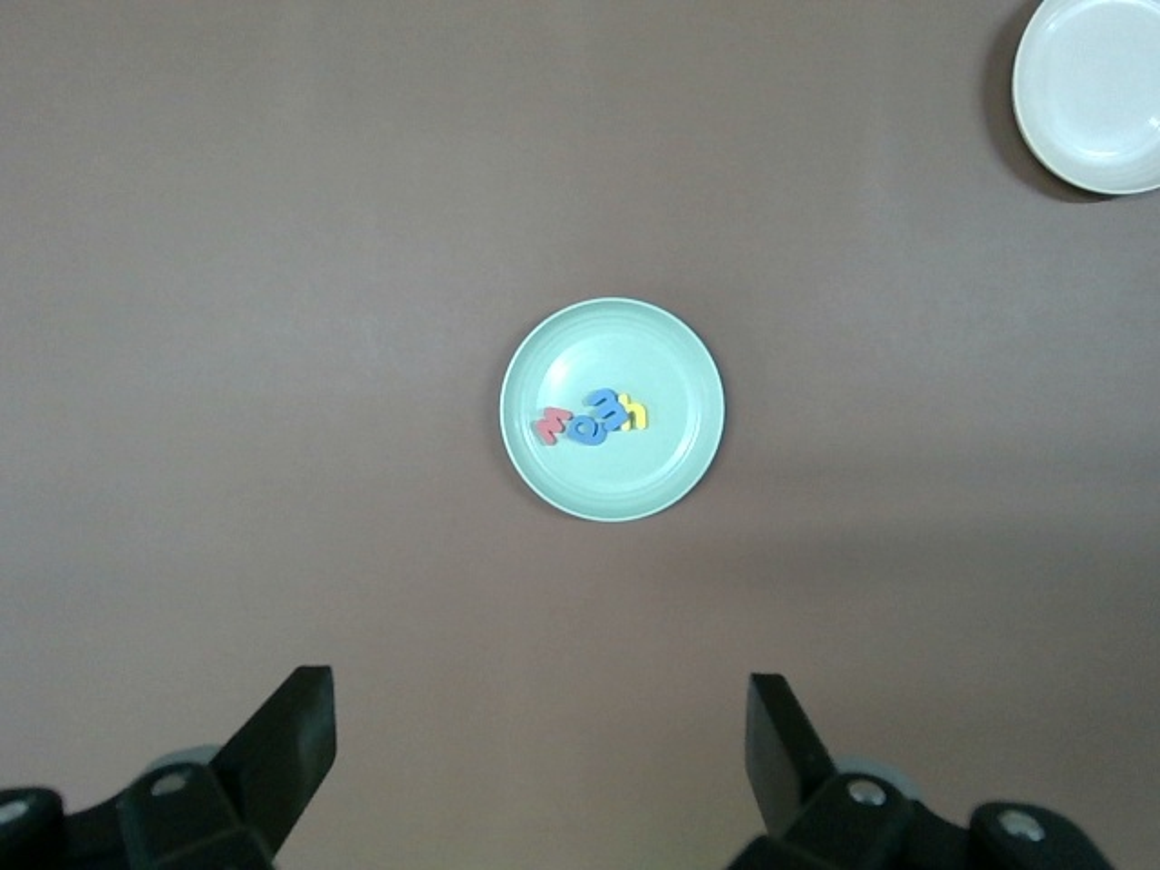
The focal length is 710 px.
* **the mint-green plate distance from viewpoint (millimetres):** 642
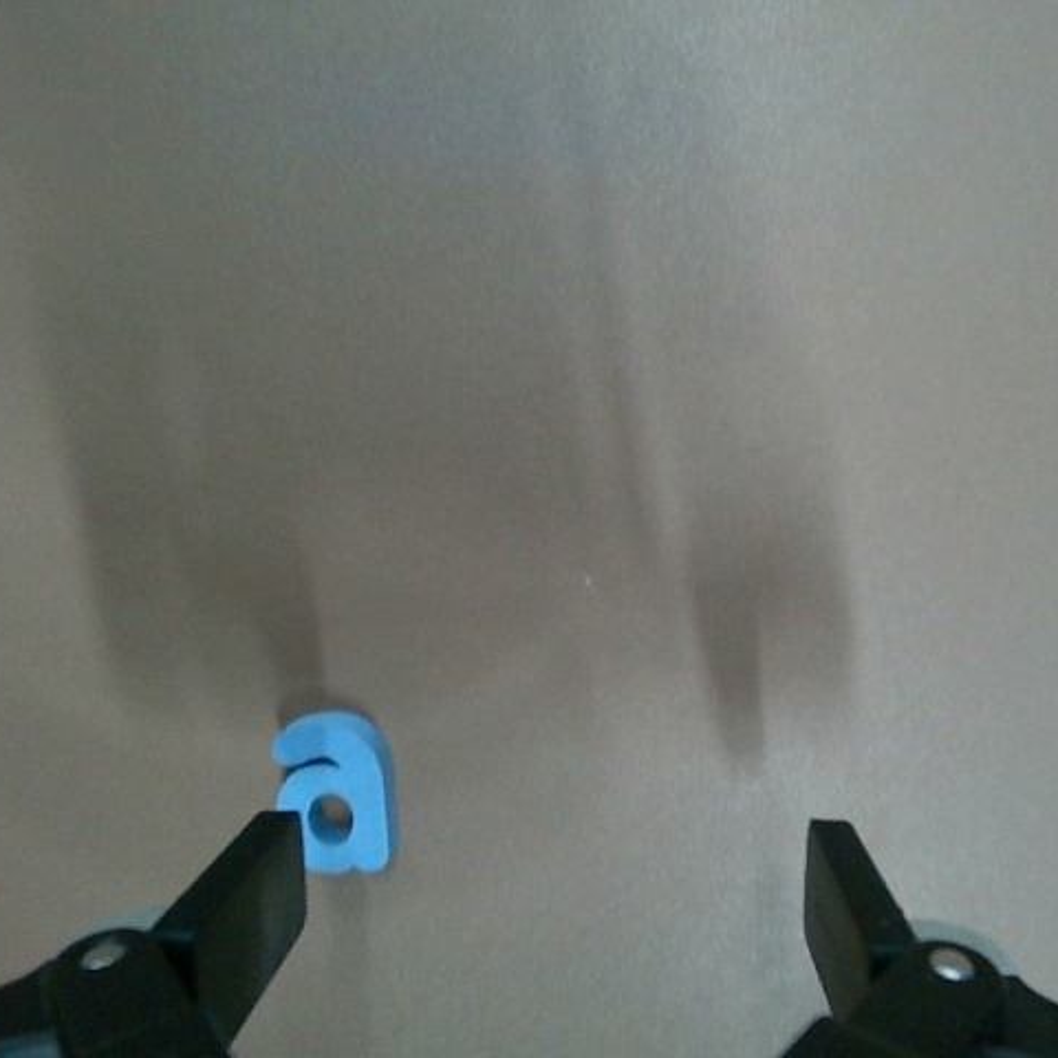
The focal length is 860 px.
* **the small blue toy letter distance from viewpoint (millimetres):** 180
